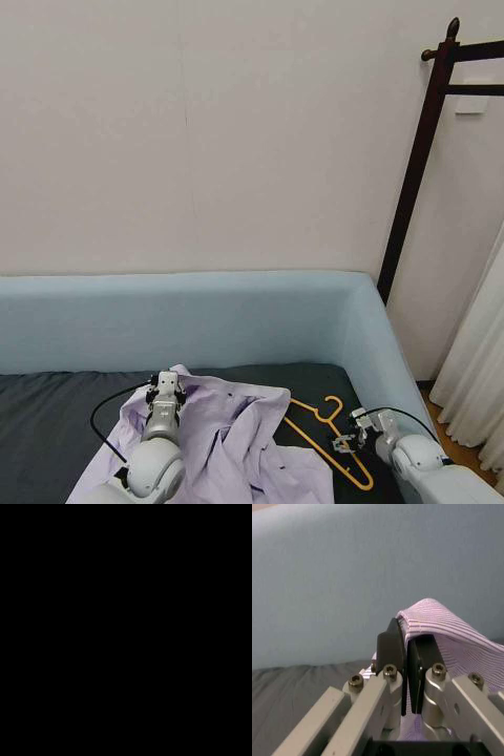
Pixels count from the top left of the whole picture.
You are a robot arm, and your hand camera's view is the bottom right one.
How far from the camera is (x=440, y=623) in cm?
12.4

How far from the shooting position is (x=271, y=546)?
1.523 feet

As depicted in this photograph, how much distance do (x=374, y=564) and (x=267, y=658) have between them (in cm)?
49.4

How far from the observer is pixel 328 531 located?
1.414 ft

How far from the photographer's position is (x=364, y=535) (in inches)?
16.72

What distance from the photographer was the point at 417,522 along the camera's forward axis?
0.40 meters

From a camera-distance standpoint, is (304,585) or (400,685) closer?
(400,685)

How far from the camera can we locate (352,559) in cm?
45.5

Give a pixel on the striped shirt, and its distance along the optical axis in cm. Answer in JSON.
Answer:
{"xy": [471, 646], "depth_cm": 13.5}

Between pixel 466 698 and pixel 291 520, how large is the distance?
0.50 m

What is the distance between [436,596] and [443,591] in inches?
0.85

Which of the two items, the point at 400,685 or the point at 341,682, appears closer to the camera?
the point at 400,685

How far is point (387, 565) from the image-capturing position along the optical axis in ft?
1.48

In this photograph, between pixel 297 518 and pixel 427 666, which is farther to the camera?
pixel 297 518

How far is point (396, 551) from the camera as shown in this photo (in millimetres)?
433

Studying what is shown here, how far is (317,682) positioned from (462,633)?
1.649 ft

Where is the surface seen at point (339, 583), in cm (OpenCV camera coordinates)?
(-10.7, -10.0, 48.8)

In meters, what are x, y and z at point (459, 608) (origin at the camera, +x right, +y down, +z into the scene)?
(0.235, -0.047, 0.479)
